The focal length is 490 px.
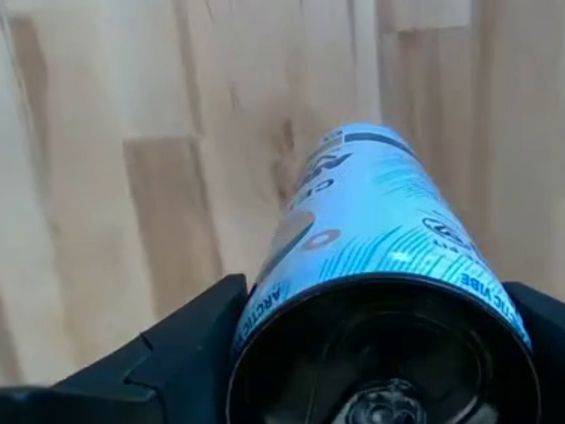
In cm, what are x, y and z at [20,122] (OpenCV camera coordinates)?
(-13.3, -4.6, 26.7)

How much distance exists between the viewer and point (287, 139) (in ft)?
0.816

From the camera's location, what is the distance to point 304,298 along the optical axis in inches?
3.13

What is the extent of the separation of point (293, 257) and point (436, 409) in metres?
0.038

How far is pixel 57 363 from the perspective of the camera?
0.306 metres

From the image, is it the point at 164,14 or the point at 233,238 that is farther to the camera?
the point at 233,238

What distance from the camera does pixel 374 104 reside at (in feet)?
0.782

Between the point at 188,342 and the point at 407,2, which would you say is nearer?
the point at 188,342

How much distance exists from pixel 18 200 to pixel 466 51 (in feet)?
0.805

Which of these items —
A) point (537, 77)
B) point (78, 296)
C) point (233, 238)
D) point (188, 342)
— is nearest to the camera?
point (188, 342)

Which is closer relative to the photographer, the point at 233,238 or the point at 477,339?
the point at 477,339

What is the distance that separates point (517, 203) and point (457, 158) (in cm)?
4.0

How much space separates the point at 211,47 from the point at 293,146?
6.2 centimetres

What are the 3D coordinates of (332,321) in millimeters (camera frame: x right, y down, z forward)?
(9, 19, 83)

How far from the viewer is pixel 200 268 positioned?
276 mm

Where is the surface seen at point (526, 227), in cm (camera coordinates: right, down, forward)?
(12.8, 0.8, 24.4)

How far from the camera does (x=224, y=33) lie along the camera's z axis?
24.0 cm

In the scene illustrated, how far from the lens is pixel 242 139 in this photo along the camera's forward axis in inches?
9.94

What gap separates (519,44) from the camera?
22.1 cm

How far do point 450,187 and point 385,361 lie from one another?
7.01 inches

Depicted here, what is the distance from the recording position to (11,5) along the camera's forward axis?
0.824 feet

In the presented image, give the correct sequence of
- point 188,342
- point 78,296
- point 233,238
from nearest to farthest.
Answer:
point 188,342 < point 233,238 < point 78,296

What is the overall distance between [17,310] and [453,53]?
0.279 metres
